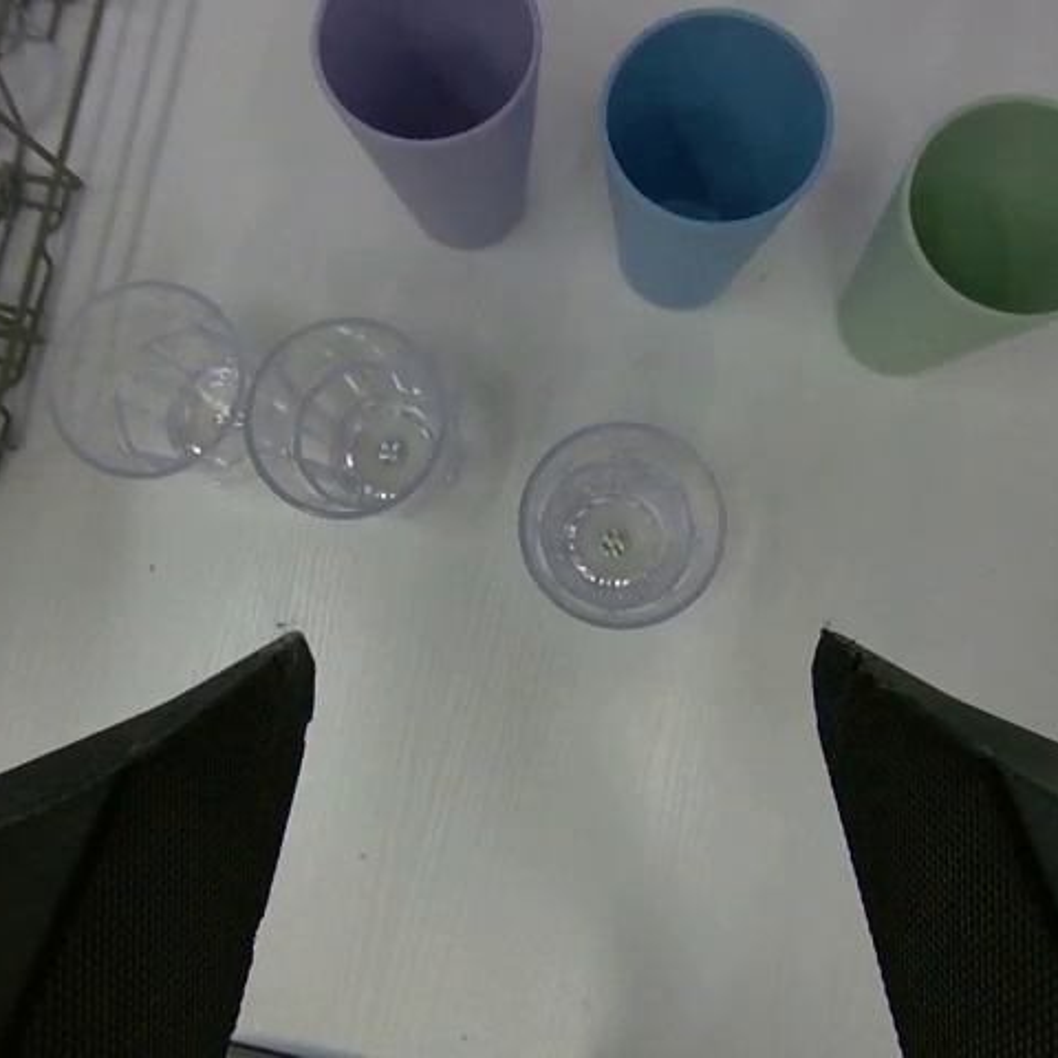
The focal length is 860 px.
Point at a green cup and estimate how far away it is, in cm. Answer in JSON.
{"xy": [1006, 230], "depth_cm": 36.9}
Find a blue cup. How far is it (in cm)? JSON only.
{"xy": [717, 104], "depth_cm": 36.2}
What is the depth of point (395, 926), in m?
0.416
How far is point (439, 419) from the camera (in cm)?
44.1
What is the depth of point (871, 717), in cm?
11.9
